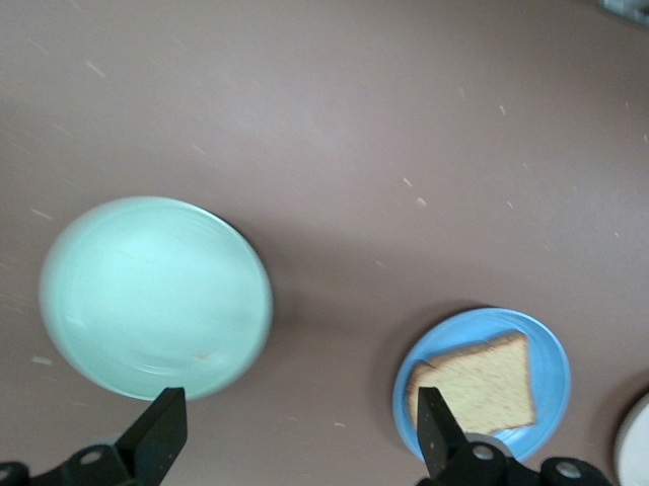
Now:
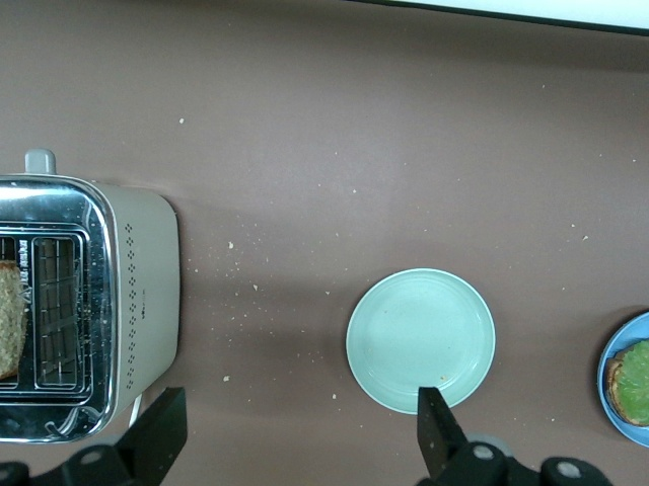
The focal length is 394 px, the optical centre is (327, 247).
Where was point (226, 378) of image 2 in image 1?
out of view
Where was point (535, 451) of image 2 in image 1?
[310, 458]
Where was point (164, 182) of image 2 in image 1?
out of view
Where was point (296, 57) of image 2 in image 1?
out of view
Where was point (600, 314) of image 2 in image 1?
[421, 303]
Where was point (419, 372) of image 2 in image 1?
[166, 344]
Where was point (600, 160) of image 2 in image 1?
[460, 97]
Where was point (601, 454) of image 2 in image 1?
[389, 468]
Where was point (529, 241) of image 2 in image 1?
[344, 191]
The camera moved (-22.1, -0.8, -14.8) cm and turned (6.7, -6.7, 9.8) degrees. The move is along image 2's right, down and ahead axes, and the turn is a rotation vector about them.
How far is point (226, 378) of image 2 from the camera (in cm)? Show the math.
Match in image 1: out of view, so can't triangulate
Estimated depth ≈ 54.3 cm
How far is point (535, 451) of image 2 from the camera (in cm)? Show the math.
Match in image 1: (310, 458)
Lens distortion: small
With the camera's turn undone = (310, 458) rotated by (-6.7, 6.7, -9.8) degrees = (400, 519)
Shift in x = 400 - 535 = -135 px
Pixels from centre = 400 - 327 = 73 px
Depth = (focal length * move right - pixels from centre * move ahead) / shift = (394 * (-22.1) - 73 * (-14.8)) / (-135) = (-8707.4 - (-1080.4)) / (-135) = -7627 / (-135) = 56.5 cm
